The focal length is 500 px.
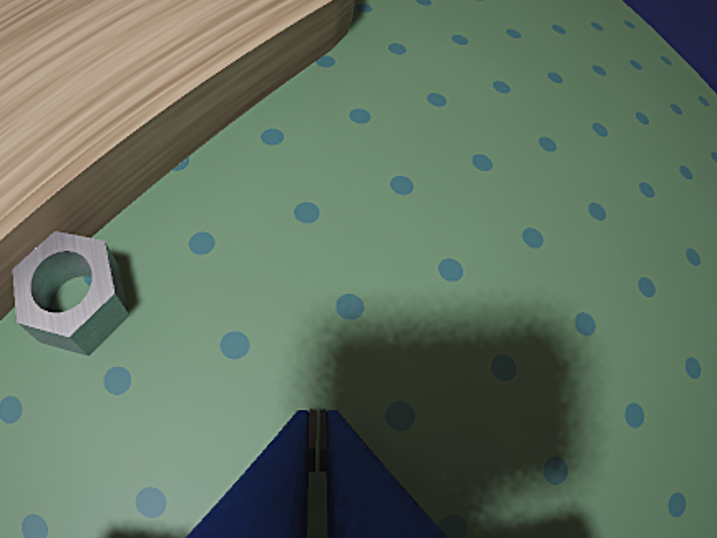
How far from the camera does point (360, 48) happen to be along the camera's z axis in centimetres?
22.0

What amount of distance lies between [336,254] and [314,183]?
3.0cm

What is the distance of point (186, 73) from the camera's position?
194mm

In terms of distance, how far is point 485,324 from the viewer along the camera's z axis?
0.528 feet

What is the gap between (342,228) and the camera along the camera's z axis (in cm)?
17.1

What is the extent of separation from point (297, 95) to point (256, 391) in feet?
0.40

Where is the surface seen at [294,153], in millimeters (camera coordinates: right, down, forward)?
(-24, -43, 184)

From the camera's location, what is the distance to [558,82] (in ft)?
0.76

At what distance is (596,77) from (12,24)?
323mm

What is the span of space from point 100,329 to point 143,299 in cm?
1.9

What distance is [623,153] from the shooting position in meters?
0.21

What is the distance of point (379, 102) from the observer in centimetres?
20.3

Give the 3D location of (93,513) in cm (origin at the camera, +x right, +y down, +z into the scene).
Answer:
(-7.2, 7.1, 11.5)

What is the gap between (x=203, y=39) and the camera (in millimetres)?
206
